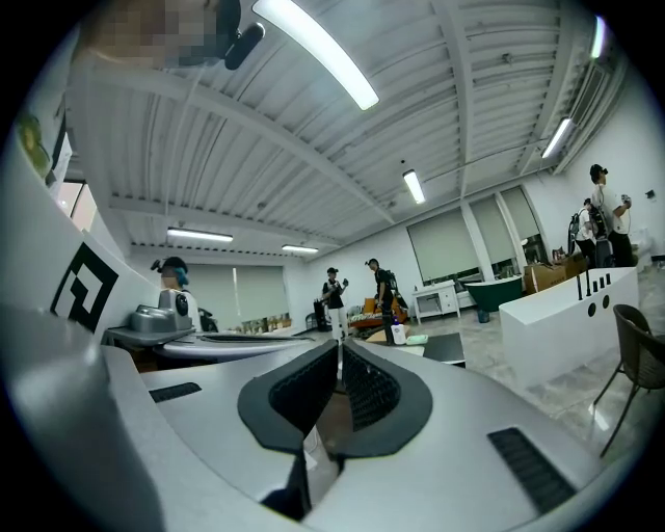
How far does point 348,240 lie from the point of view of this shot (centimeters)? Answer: 492.6 centimeters.
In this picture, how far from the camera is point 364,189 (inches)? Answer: 105.9 inches.
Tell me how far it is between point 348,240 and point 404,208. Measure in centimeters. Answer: 194.6 centimeters.
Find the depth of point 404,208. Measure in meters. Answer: 3.712 meters.
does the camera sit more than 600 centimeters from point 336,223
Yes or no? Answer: No.
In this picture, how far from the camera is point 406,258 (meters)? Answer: 4.097 meters.
